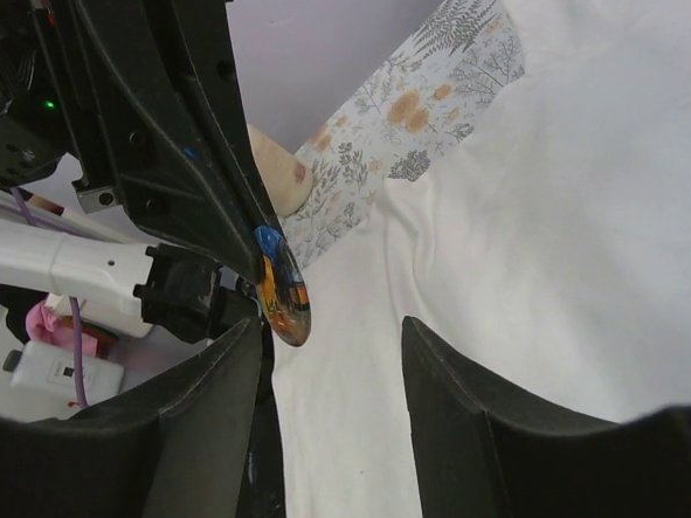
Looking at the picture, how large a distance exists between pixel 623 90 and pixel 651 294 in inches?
6.24

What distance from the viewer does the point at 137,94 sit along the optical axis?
16.2 cm

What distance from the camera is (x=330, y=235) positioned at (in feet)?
1.738

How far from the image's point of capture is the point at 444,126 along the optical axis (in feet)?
1.526

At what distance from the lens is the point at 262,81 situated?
0.670 metres

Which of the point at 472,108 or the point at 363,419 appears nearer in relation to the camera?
the point at 363,419

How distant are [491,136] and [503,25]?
0.147 m

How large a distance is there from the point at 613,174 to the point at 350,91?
0.460 m

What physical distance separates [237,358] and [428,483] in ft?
0.171

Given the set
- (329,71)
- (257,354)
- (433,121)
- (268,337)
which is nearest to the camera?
(257,354)

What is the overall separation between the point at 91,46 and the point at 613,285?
29.6 centimetres

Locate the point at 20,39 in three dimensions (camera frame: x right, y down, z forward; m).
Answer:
(-0.159, -0.107, 0.221)

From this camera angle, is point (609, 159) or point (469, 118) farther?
point (469, 118)

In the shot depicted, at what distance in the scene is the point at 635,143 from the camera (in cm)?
31.0

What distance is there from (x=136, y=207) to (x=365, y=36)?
0.547 metres

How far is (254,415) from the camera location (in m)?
0.484

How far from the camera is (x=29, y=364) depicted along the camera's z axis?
0.712m

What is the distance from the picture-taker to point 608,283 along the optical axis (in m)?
0.284

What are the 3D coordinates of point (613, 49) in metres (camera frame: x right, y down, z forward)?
(0.204, -0.160, 0.355)

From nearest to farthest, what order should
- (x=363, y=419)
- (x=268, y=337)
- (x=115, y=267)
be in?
(x=363, y=419) → (x=115, y=267) → (x=268, y=337)

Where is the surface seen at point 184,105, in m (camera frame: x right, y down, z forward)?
(-0.060, -0.057, 0.169)

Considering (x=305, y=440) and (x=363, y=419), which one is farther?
(x=305, y=440)

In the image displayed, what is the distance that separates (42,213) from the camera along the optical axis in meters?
0.688
